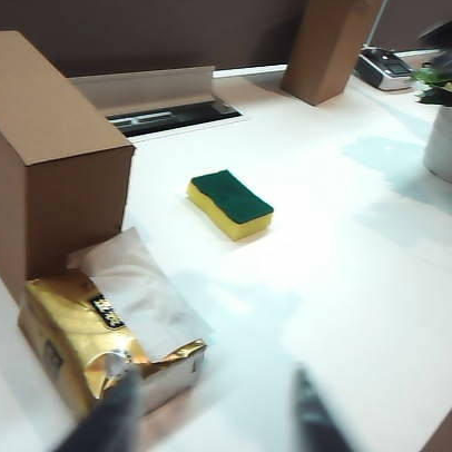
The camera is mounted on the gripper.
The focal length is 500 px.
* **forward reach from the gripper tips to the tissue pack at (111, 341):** 22 cm.
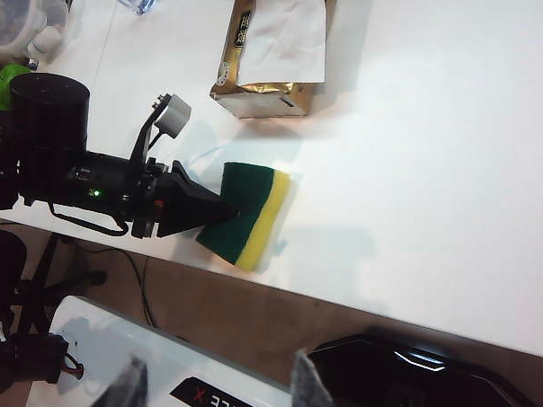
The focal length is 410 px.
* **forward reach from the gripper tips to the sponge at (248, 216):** 28 cm.
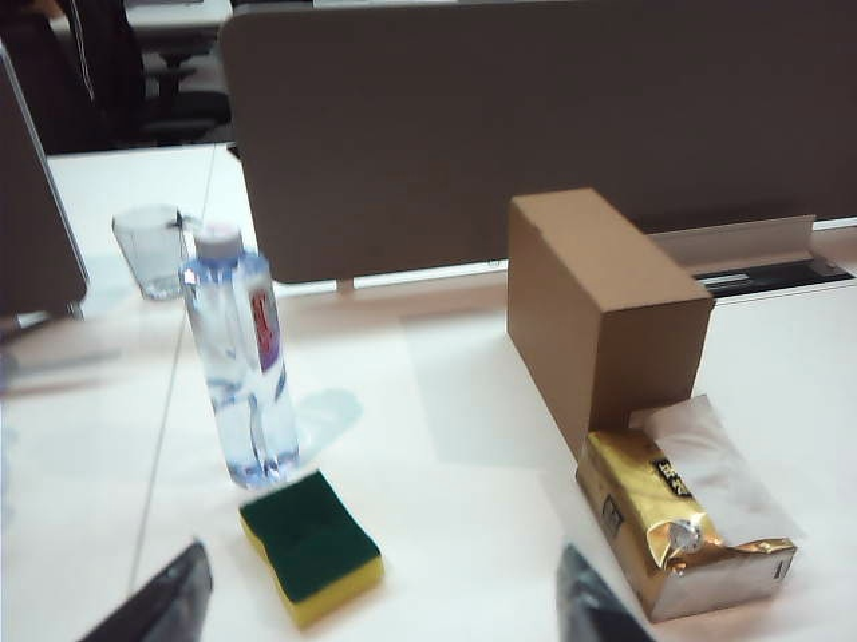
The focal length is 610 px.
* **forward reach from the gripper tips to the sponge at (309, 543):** 25 cm.
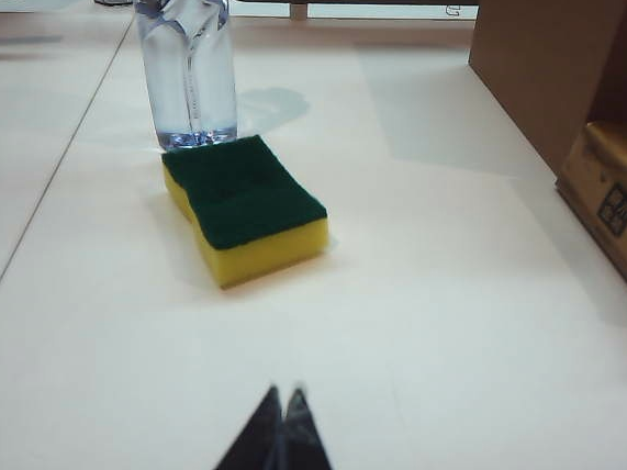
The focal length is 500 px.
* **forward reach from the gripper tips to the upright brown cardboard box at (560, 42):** 32 cm.
